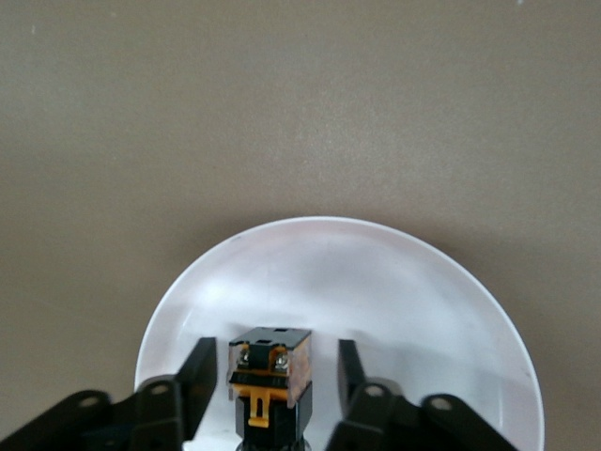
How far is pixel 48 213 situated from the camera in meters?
0.202

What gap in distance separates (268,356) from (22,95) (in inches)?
7.66

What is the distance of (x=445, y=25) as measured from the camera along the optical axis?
0.160m

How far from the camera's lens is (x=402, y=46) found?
0.537 ft

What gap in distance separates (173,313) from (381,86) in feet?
0.477

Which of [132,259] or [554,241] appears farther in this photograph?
[132,259]

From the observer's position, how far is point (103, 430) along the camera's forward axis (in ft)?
0.336

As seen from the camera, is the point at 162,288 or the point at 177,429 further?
the point at 162,288

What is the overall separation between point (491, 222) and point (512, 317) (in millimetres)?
45

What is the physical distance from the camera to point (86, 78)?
0.191m

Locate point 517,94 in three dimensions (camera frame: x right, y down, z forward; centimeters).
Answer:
(9.4, -5.8, 15.7)

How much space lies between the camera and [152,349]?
0.178 m

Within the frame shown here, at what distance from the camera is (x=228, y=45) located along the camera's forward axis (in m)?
0.177

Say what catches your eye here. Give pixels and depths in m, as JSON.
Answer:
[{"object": "small black orange-marked switch", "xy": [270, 376], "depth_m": 0.146}]

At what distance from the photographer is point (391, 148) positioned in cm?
16.8

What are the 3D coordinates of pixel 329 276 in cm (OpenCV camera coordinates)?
(1.2, 2.3, 16.9)

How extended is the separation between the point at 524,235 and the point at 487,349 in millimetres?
53

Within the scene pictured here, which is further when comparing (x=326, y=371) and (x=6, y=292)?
(x=6, y=292)
